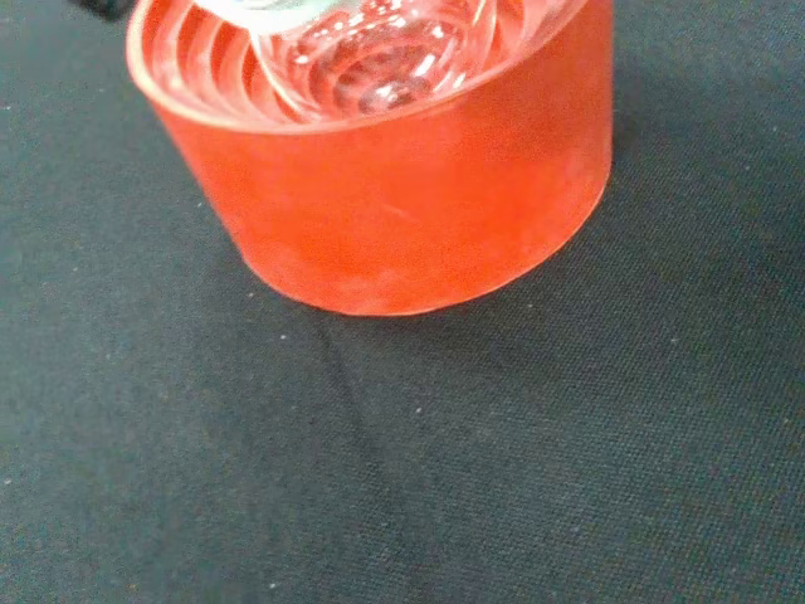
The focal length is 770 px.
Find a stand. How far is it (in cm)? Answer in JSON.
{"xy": [403, 214], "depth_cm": 13.4}
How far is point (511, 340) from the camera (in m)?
0.15
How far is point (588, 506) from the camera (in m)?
0.13
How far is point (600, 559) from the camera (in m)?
0.12
